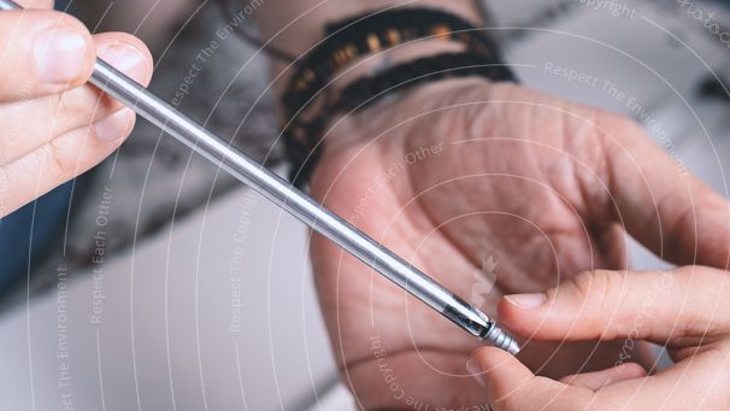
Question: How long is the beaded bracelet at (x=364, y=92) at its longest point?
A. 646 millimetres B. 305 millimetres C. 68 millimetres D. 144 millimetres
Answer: C

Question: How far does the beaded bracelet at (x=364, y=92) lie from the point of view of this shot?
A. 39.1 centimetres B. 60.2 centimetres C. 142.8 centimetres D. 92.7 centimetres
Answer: A

